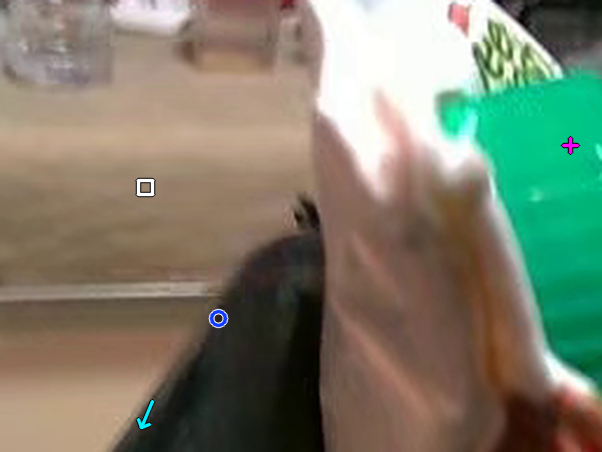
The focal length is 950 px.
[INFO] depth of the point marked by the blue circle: 0.075 meters
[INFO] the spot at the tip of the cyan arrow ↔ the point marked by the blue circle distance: 0.011 meters
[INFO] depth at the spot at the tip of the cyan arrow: 0.069 meters
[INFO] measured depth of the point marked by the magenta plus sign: 0.068 meters
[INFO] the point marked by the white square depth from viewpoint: 0.500 meters
